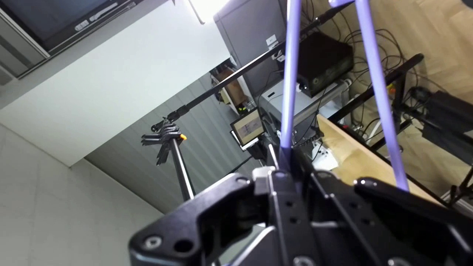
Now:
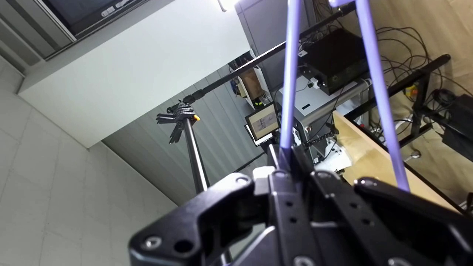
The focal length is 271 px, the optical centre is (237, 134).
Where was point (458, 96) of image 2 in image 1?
[433, 93]
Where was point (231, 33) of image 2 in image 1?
[211, 41]
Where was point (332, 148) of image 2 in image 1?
[319, 150]
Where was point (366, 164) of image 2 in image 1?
[352, 164]
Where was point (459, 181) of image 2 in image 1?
[440, 173]
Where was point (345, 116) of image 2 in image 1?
[328, 118]
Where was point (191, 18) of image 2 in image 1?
[169, 29]
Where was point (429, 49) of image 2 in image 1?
[403, 49]
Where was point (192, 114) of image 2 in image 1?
[178, 134]
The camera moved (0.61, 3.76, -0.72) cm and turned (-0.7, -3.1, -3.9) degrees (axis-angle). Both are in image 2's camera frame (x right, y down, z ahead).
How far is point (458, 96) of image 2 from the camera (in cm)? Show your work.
Match in image 1: (433, 93)
Lens distortion: small
Without the rotation = (433, 93) rotated by (0.7, 3.1, 3.9) degrees = (459, 102)
Parallax in y = 102 - 96 = 6 px, too small to triangulate
Depth by eye ≈ 181.3 cm
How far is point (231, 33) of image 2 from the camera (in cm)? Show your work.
Match in image 1: (211, 41)
Lens distortion: small
Without the rotation = (211, 41) rotated by (0.7, 3.1, 3.9) degrees = (232, 37)
Parallax in y = 37 - 33 = 4 px, too small to triangulate
Depth by eye ≈ 264.2 cm
